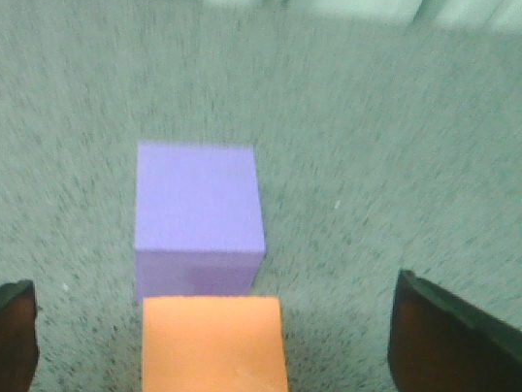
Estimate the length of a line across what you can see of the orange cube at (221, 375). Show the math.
True size: about 5.6 cm
Edge pixels: (142, 375), (286, 375)
Size in pixels = 286 - 142 = 144 px
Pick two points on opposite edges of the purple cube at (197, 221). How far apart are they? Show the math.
True size: about 5.9 cm
Edge pixels: (136, 221), (262, 221)
Size in pixels = 262 - 136 = 126 px
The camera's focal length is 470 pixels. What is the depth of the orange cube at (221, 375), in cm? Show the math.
Depth = focal length * true size / size in pixels = 470 * 5.6 / 144 = 18.3 cm
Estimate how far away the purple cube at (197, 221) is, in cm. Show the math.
Depth = focal length * true size / size in pixels = 470 * 5.9 / 126 = 22.0 cm
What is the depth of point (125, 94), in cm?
34.3
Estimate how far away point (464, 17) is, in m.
0.440
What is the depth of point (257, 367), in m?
0.187
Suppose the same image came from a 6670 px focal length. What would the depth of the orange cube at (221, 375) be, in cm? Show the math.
Depth = focal length * true size / size in pixels = 6670 * 5.6 / 144 = 259.4 cm
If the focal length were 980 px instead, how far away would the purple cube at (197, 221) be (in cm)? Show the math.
Depth = focal length * true size / size in pixels = 980 * 5.9 / 126 = 45.9 cm
